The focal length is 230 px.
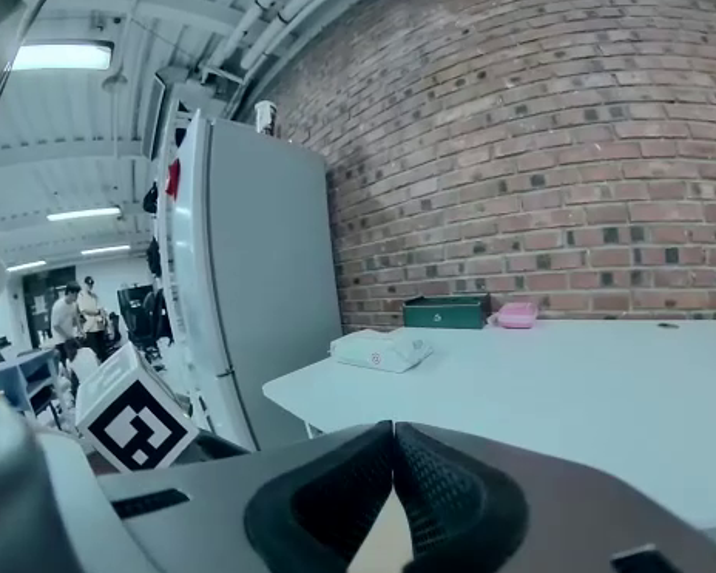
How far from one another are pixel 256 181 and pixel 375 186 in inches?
18.34

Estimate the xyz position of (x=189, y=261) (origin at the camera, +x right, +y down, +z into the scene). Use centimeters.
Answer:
(-56.0, -8.8, 70.5)

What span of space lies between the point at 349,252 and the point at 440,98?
744 millimetres

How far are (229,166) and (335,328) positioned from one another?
77.0 centimetres

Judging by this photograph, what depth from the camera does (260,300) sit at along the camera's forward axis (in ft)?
2.63

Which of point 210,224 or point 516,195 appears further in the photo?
point 210,224

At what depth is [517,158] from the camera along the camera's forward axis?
0.58 m

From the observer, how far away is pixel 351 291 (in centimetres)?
111.2

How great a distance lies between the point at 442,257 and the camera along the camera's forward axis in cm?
78.6

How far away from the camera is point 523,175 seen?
574 millimetres

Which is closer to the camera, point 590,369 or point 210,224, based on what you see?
point 590,369

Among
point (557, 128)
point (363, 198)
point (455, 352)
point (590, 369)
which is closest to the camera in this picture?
point (590, 369)

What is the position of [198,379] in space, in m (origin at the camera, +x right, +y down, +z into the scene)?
(-0.775, 0.422, 0.974)

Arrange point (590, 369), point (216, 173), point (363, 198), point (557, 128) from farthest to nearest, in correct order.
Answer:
point (363, 198), point (216, 173), point (557, 128), point (590, 369)

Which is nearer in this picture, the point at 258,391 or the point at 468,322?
the point at 468,322

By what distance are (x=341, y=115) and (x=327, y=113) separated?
124 mm

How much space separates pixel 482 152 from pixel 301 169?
0.71 metres

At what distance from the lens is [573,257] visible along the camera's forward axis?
50.1 cm

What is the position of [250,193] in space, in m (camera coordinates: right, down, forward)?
(-0.384, -0.329, 0.787)

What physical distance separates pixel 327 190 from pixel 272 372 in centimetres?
88.2

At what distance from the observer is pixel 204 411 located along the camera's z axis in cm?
108.4

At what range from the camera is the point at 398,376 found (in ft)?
1.23

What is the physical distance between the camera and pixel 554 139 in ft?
1.62
